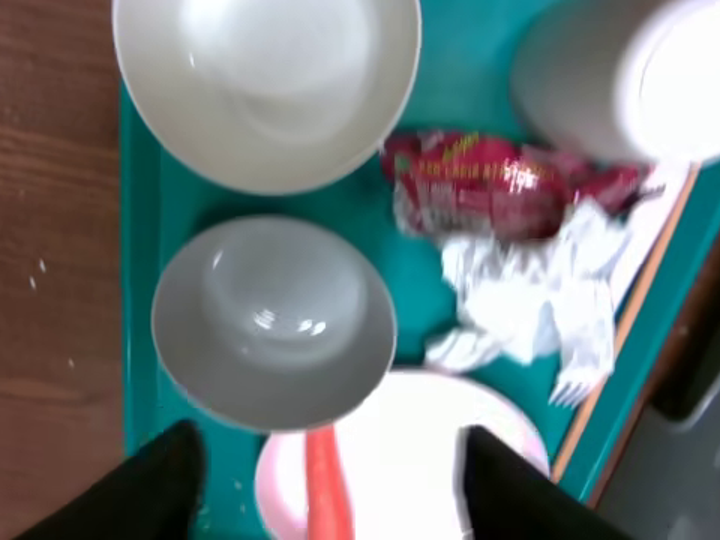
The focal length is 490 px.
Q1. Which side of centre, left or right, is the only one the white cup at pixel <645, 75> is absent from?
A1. left

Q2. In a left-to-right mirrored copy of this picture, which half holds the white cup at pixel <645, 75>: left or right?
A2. left

